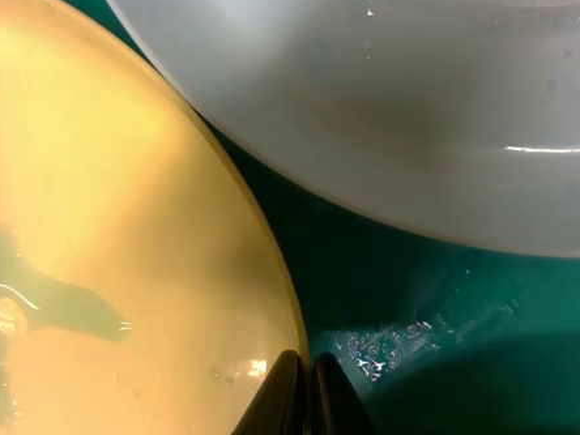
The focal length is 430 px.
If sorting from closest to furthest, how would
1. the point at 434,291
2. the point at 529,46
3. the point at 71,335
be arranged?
the point at 529,46
the point at 434,291
the point at 71,335

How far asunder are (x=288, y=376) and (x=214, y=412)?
50 mm

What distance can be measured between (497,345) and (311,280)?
0.048 metres

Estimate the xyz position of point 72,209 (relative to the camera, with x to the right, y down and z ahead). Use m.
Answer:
(-0.058, -0.002, 0.116)

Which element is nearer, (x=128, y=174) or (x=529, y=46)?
(x=529, y=46)

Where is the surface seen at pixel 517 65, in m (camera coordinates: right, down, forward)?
(0.045, -0.030, 0.082)

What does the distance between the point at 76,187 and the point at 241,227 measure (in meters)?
0.047

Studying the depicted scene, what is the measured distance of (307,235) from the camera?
10.4cm

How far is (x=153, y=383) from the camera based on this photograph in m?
0.120

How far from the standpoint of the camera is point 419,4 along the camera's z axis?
8.4 cm

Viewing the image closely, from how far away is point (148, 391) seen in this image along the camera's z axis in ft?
0.399

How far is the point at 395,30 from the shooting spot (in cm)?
8.7

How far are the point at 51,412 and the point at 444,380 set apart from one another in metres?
0.117

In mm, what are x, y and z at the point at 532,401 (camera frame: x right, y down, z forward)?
(60, 46, 102)

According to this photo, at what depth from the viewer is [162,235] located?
0.111 m

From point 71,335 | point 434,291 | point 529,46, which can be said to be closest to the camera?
point 529,46

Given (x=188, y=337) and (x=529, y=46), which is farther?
(x=188, y=337)

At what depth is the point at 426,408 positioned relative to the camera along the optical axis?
0.354ft

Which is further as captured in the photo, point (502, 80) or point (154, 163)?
point (154, 163)

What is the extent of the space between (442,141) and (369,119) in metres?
0.016

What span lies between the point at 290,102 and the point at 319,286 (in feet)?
0.149

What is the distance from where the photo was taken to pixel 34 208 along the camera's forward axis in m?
0.119

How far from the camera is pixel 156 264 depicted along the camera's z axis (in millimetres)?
113
